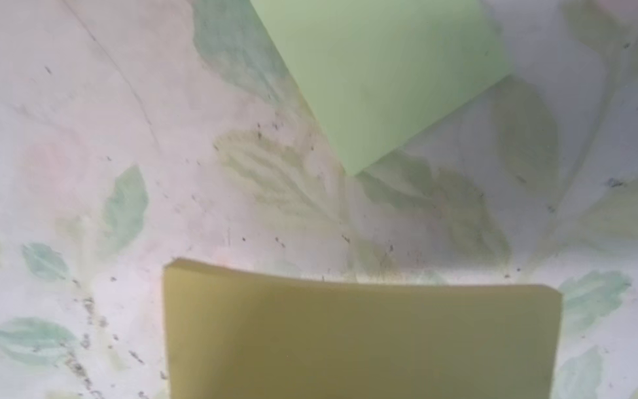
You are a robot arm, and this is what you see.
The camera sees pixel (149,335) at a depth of 19.4 cm.
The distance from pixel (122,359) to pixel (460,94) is 17.7 cm.
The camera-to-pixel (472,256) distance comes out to 17.9 cm.
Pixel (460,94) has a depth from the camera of 17.6 cm.
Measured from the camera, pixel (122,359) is 19.6 cm away.
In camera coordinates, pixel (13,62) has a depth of 19.4 cm.
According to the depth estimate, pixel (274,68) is 18.3 cm from the camera.
